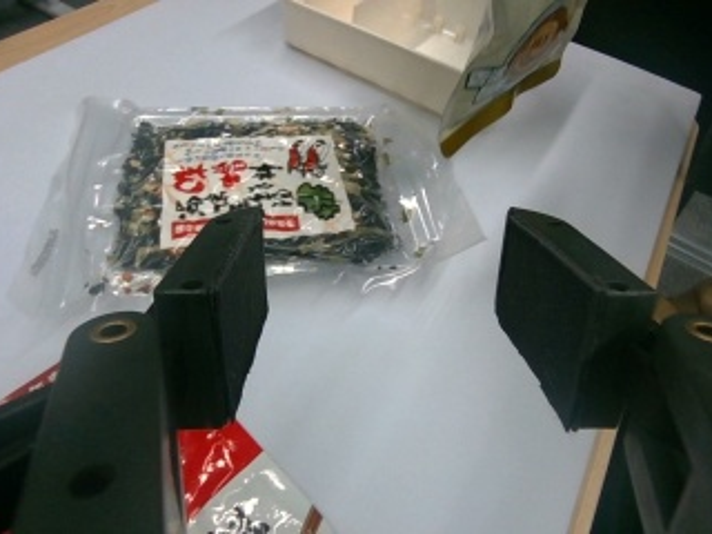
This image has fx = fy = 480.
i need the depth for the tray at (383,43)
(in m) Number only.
0.389
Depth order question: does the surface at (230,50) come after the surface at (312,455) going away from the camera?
yes
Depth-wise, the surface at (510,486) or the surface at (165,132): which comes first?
surface at (510,486)
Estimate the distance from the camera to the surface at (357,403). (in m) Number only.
0.257
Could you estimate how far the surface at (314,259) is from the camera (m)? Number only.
0.291
